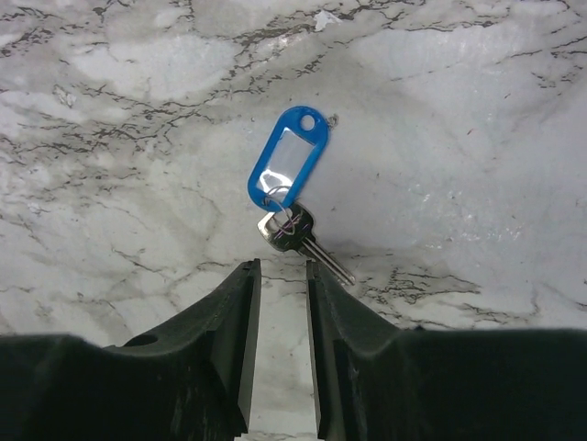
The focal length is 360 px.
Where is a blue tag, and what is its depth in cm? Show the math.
Pixel: (288, 132)
Opposite edges: (260, 207), (315, 109)
Span in pixels = sqrt((315 - 260)^2 + (207 - 109)^2) = 112 px
Physical span ≈ 5.0 cm
Depth = focal length * physical span / span in pixels = 360 * 5.0 / 112 = 16.1 cm
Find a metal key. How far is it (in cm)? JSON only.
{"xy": [294, 234], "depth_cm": 16.8}
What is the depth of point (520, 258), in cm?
15.1
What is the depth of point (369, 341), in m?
0.07
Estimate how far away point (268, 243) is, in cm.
17.4
